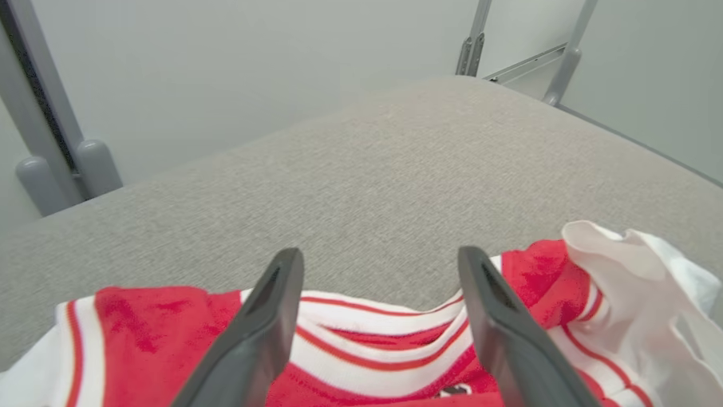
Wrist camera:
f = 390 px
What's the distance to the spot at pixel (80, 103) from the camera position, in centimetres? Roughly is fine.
I'd say 55 cm.
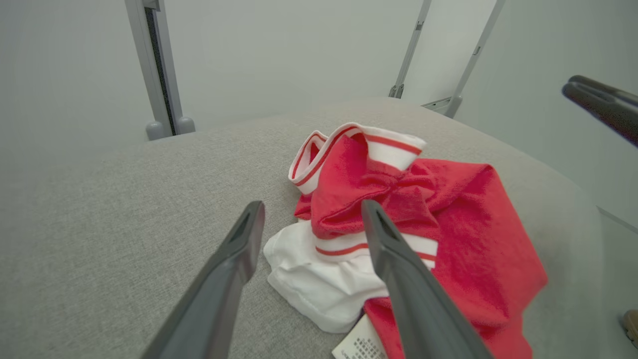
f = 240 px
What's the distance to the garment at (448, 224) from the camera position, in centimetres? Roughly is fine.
I'd say 18 cm.
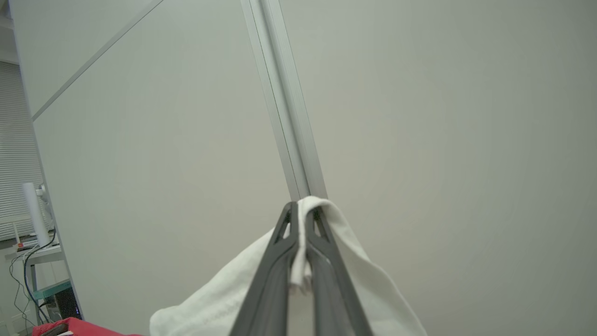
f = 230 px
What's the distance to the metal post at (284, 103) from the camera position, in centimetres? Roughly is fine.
I'd say 42 cm.
